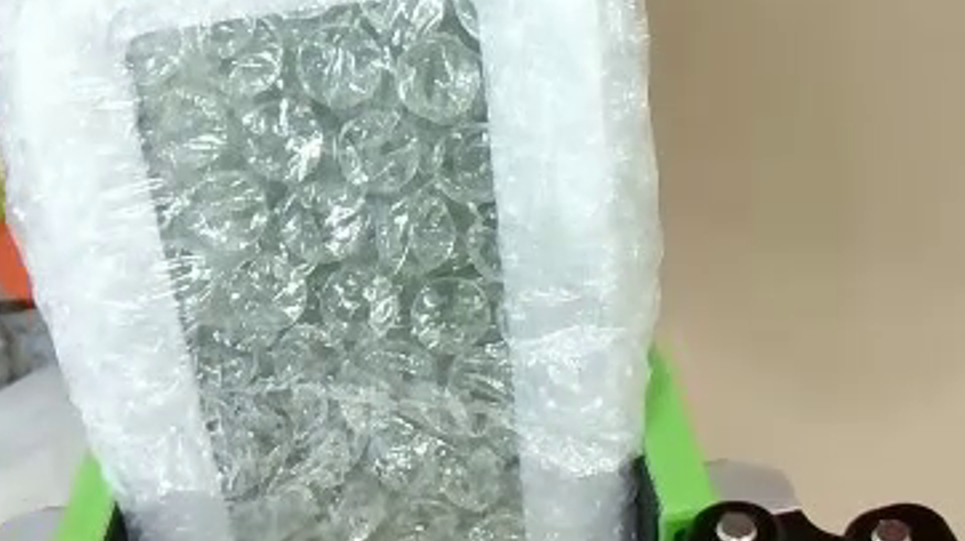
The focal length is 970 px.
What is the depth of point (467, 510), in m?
0.12
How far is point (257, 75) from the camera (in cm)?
10.2
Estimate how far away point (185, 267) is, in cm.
10.7
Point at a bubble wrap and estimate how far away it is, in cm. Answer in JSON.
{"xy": [310, 70], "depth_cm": 10.2}
